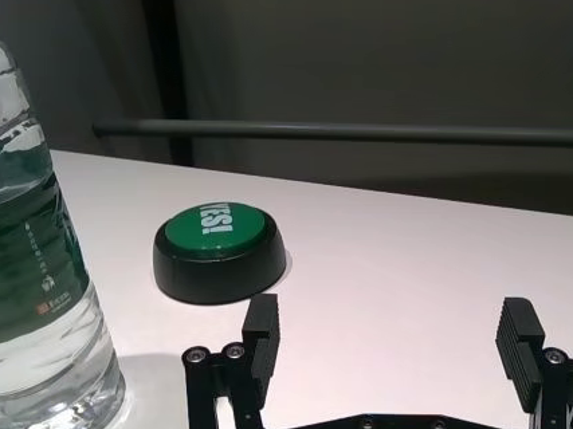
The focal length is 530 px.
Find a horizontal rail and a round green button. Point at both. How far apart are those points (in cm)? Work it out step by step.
Horizontal rail: pixel (459, 137), depth ≈ 73.9 cm
Round green button: pixel (219, 252), depth ≈ 31.7 cm
Difference across the image ≈ 27.6 cm
Depth difference = 73.9 - 31.7 = 42.2 cm
Straight-line distance = sqrt(difference across the image^2 + depth difference^2) = sqrt(27.6^2 + 42.2^2) = 50.4 cm
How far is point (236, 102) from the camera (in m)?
0.989
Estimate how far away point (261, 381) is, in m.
0.141
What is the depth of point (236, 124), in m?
0.790
